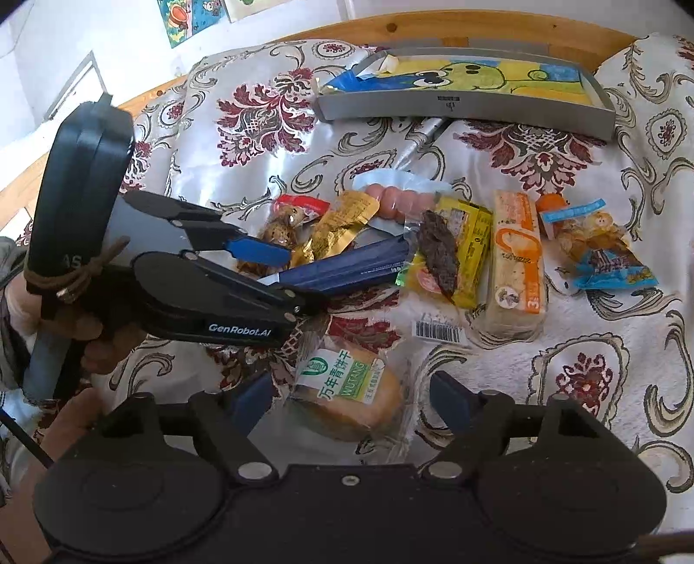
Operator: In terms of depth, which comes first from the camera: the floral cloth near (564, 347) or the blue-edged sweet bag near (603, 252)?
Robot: floral cloth
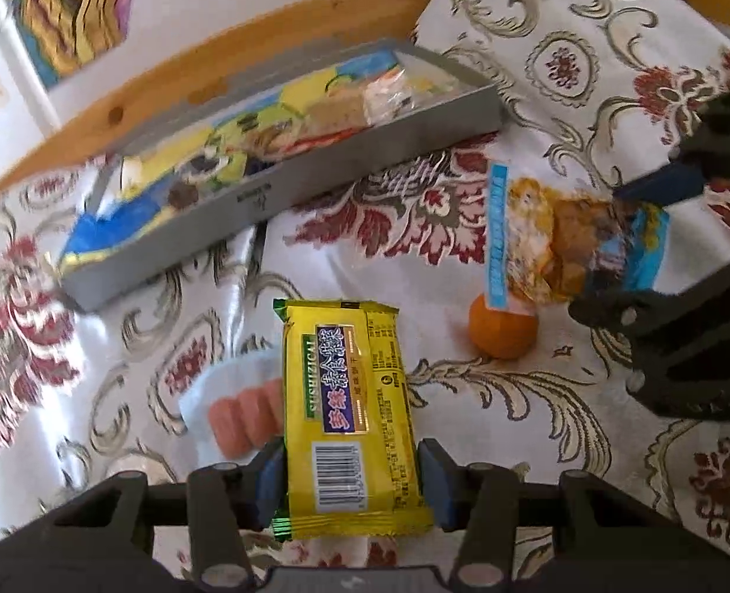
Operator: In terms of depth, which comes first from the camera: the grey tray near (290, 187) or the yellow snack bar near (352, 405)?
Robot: yellow snack bar
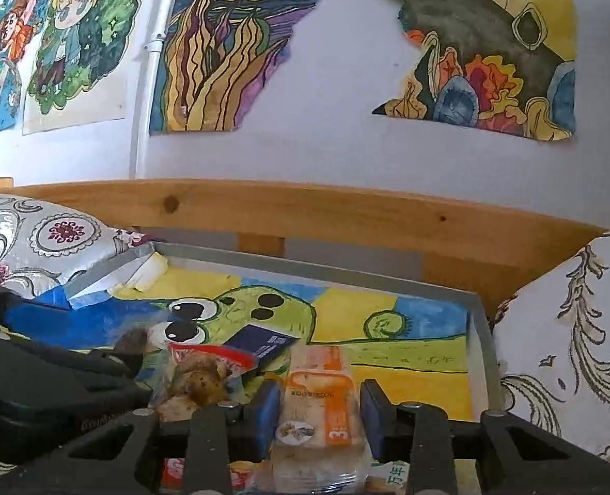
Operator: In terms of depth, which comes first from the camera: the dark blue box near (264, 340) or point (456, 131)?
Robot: dark blue box near (264, 340)
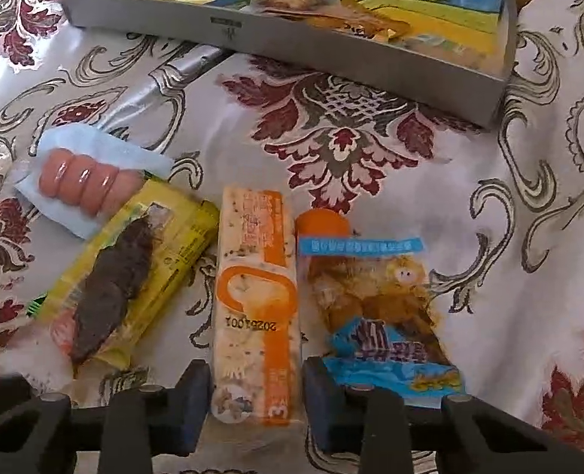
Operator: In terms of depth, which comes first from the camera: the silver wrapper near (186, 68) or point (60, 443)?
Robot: point (60, 443)
